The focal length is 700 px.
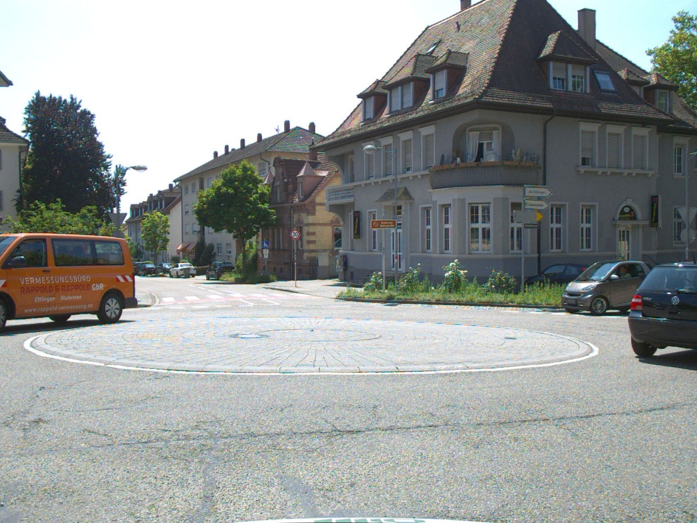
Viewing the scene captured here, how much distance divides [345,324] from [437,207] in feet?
60.2

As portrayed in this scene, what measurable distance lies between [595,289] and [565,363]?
11669 mm

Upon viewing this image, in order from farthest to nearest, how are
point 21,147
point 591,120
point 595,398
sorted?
1. point 21,147
2. point 591,120
3. point 595,398

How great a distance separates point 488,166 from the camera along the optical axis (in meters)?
31.7

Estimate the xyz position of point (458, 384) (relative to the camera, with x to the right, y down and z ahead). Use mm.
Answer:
(1246, 1326, 8028)

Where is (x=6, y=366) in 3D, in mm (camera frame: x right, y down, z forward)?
(-4528, 1325, 9223)

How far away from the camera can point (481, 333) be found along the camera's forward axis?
14211 mm

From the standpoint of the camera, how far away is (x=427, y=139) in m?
35.8

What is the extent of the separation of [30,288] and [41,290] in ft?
0.85

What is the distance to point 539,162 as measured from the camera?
32.5 metres

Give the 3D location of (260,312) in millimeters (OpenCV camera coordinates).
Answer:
(-2548, 1392, 20253)

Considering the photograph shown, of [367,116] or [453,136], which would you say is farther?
[367,116]

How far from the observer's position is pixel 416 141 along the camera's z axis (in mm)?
36263

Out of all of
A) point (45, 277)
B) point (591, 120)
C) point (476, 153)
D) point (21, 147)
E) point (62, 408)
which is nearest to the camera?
point (62, 408)

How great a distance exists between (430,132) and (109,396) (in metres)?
29.6

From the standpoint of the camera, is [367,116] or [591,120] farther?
[367,116]

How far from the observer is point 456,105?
105ft

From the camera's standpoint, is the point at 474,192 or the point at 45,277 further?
the point at 474,192

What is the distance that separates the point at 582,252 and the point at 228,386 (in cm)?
3000

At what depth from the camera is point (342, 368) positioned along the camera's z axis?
28.2 ft

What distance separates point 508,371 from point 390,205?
3032cm

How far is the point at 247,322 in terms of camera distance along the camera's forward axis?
622 inches

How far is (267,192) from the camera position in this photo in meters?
55.8
